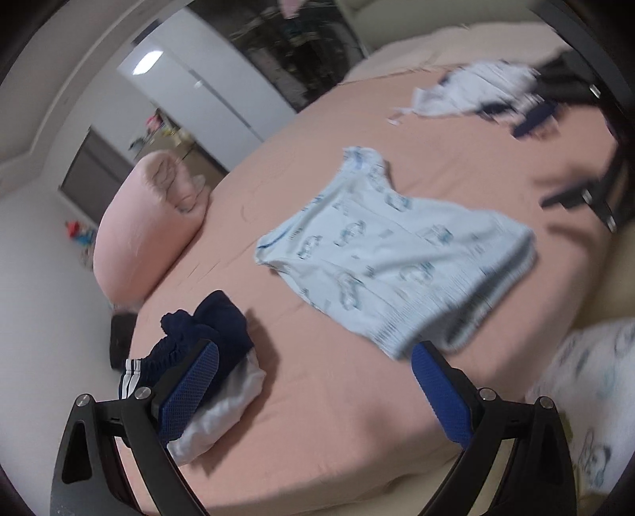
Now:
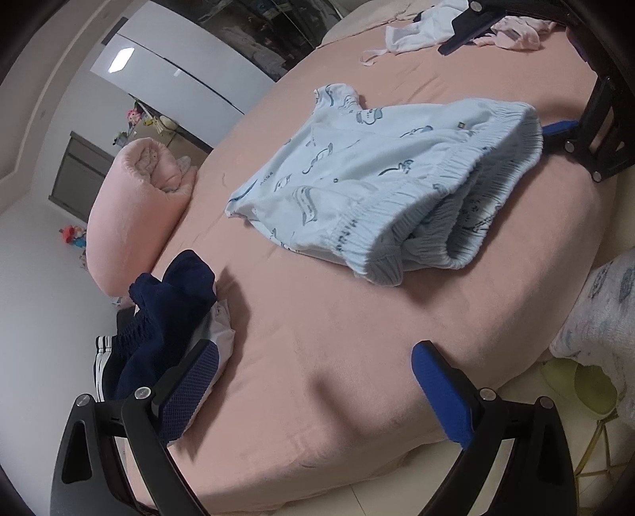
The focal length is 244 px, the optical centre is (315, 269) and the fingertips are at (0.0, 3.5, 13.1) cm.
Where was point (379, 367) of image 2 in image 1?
[390, 411]
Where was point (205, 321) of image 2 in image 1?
[240, 363]
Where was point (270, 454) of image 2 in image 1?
[292, 472]
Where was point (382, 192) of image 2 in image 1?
[411, 303]
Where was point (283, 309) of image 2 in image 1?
[312, 361]
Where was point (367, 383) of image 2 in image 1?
[381, 421]
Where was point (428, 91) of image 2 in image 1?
[450, 176]
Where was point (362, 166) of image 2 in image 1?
[392, 263]
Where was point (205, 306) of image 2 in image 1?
[241, 350]
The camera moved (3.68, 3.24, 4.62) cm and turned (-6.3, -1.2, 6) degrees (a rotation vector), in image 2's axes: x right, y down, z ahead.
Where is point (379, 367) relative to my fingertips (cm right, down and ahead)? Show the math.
In image 1: (390, 411)
Lens distortion: too large to triangulate
Depth ≈ 12.4 cm
Right of the camera ≈ 3.5 cm
Down from the camera ≈ 5.4 cm
From the fingertips = (right, down, depth) - fingertips = (3.5, 5.4, 12.4) - (0.0, 3.5, 13.1) = (3.5, 1.9, -0.7) cm
Between the fingers? maybe
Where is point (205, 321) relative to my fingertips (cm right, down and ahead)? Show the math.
In image 1: (240, 363)
Lens distortion: too large to triangulate
Depth ≈ 19.6 cm
Right of the camera ≈ -9.7 cm
Down from the camera ≈ 4.5 cm
From the fingertips = (right, down, depth) - fingertips = (-9.7, 4.5, 19.6) - (0.0, 3.5, 13.1) = (-9.7, 1.0, 6.5) cm
Between the fingers? no
